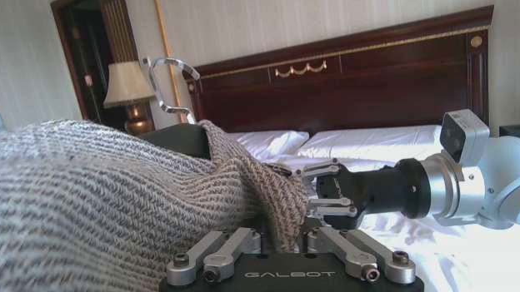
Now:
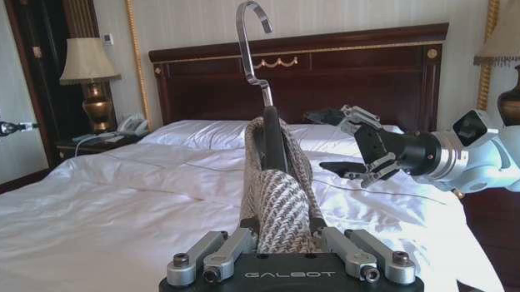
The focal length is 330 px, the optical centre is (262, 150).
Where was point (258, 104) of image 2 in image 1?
[290, 113]
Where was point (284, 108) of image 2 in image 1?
[318, 115]
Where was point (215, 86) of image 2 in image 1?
[246, 98]
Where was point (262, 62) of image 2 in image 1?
[291, 70]
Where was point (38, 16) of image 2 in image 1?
[89, 48]
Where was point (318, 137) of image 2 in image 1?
[350, 143]
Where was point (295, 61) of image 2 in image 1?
[324, 66]
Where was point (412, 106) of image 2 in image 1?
[457, 102]
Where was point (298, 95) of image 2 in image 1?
[330, 100]
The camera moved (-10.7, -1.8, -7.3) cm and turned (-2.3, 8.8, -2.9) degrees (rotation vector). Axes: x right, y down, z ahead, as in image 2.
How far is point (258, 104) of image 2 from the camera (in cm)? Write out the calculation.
In image 1: (290, 113)
Lens distortion: small
With the camera's turn undone = (290, 113) rotated by (2.3, -8.8, 2.9) degrees = (241, 100)
Parallax in x = 241 - 258 = -17 px
Pixels from centre = 241 - 262 = -21 px
Depth = (focal length * move right - pixels from centre * move ahead) / parallax = (330 * (-10.7) - (-21) * (-7.3)) / (-17) = (-3531 - 153.3) / (-17) = -3684.3 / (-17) = 216.7 cm
